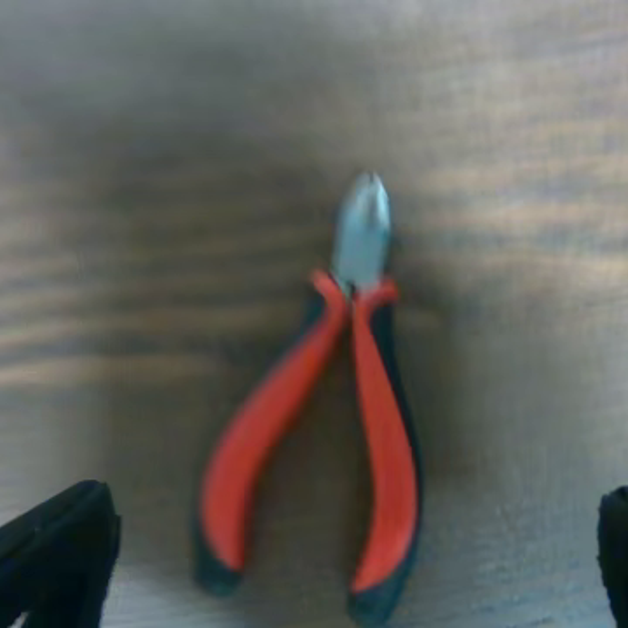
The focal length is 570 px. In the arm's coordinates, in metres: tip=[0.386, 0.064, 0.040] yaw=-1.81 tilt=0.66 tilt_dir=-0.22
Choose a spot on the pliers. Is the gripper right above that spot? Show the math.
Pliers: pixel (353, 290)
Spot straight below the gripper: (358, 487)
Error right in the image ≈ -0.002 m
Error up in the image ≈ 0.051 m
Image right, in the arm's axes = (cos(yaw), sin(yaw)) = (cos(-1.81), sin(-1.81)) = (-0.237, -0.972)
Image up, in the arm's axes = (-sin(yaw), cos(yaw)) = (0.972, -0.237)
Move = error right * image right + error up * image up = -0.002 * (-0.237, -0.972) + 0.051 * (0.972, -0.237) = (0.050, -0.010) m
Goal = tip + move = (0.386, 0.064) + (0.050, -0.010) = (0.436, 0.054) m
Distance to move = sqrt(0.050^2 + (-0.010)^2) = 0.051 m
Lined up (within 0.02 m)? 0.051 >= 0.02, so no
